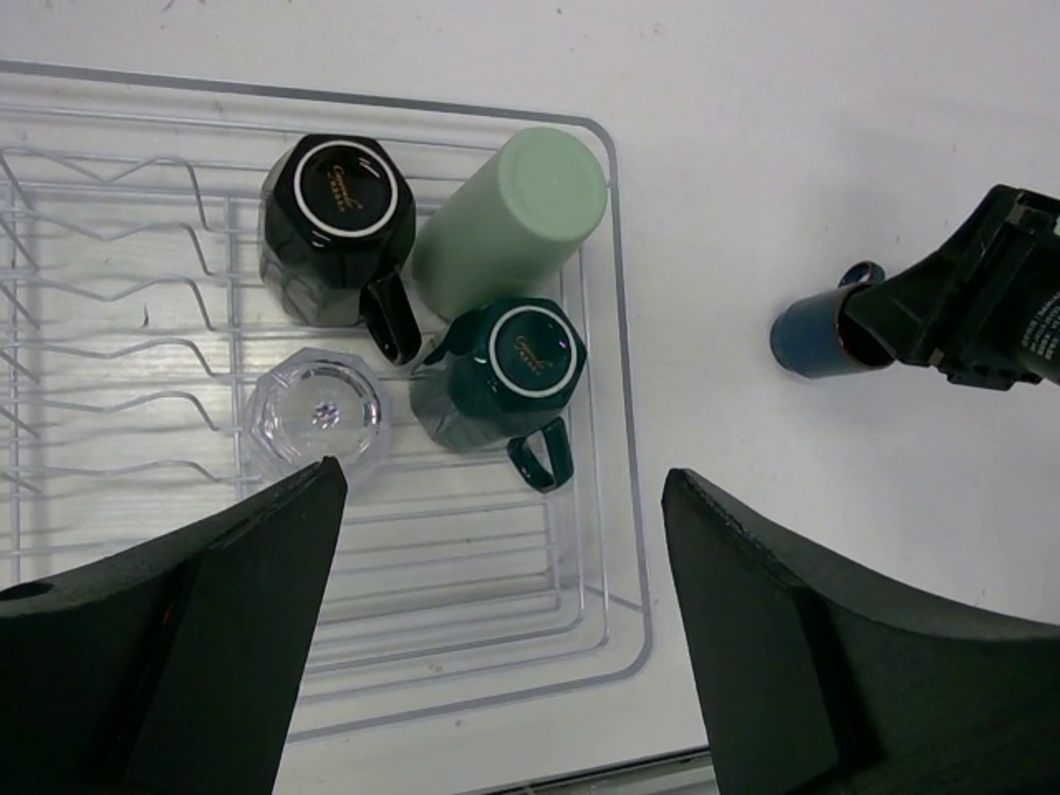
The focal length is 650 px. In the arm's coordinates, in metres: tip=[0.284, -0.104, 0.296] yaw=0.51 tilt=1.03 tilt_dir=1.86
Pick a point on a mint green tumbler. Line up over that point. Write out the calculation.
Mint green tumbler: pixel (510, 221)
Where the gripper would land: (372, 472)
Offset right in the image ≈ 0.049 m
Offset up in the image ≈ 0.124 m
Image right, in the arm's axes = (cos(yaw), sin(yaw)) = (cos(0.51), sin(0.51)) = (0.873, 0.488)
Image up, in the arm's axes = (-sin(yaw), cos(yaw)) = (-0.488, 0.873)
Move = offset right × image right + offset up × image up = 0.049 × (0.873, 0.488) + 0.124 × (-0.488, 0.873) = (-0.018, 0.132) m
Goal = tip + move = (0.284, -0.104) + (-0.018, 0.132) = (0.266, 0.028) m
Distance to move = √((-0.018)² + 0.132²) = 0.133 m
Lined up already (within 0.02 m)? 0.133 ≥ 0.02, so no
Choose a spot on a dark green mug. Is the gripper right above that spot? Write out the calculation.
Dark green mug: pixel (497, 368)
Where the gripper would land: (372, 472)
Offset right in the image ≈ 0.045 m
Offset up in the image ≈ 0.052 m
Image right, in the arm's axes = (cos(yaw), sin(yaw)) = (cos(0.51), sin(0.51)) = (0.873, 0.488)
Image up, in the arm's axes = (-sin(yaw), cos(yaw)) = (-0.488, 0.873)
Move = offset right × image right + offset up × image up = 0.045 × (0.873, 0.488) + 0.052 × (-0.488, 0.873) = (0.014, 0.067) m
Goal = tip + move = (0.284, -0.104) + (0.014, 0.067) = (0.298, -0.037) m
Distance to move = √(0.014² + 0.067²) = 0.068 m
Lined up (within 0.02 m)? 0.068 ≥ 0.02, so no
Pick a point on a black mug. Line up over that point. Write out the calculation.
Black mug: pixel (337, 224)
Where the gripper would land: (372, 472)
Offset right in the image ≈ -0.033 m
Offset up in the image ≈ 0.115 m
Image right, in the arm's axes = (cos(yaw), sin(yaw)) = (cos(0.51), sin(0.51)) = (0.873, 0.488)
Image up, in the arm's axes = (-sin(yaw), cos(yaw)) = (-0.488, 0.873)
Move = offset right × image right + offset up × image up = -0.033 × (0.873, 0.488) + 0.115 × (-0.488, 0.873) = (-0.085, 0.084) m
Goal = tip + move = (0.284, -0.104) + (-0.085, 0.084) = (0.199, -0.020) m
Distance to move = √((-0.085)² + 0.084²) = 0.120 m
Lined up already (within 0.02 m)? 0.120 ≥ 0.02, so no
